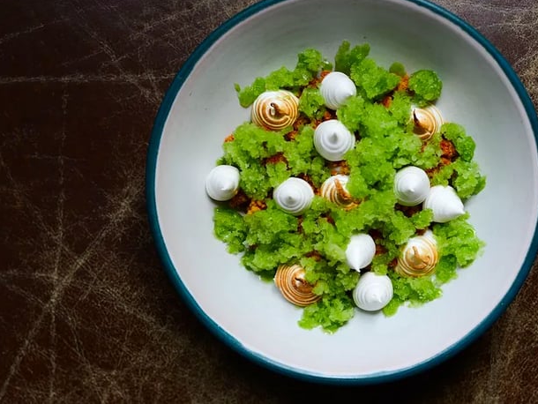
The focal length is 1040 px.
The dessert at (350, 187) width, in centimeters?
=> 14.7 centimeters
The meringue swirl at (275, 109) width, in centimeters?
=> 2.6 centimeters
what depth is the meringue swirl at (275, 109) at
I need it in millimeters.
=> 564 millimeters
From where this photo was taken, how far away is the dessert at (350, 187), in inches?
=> 21.7 inches
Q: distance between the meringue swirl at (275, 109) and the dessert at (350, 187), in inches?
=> 2.3 inches
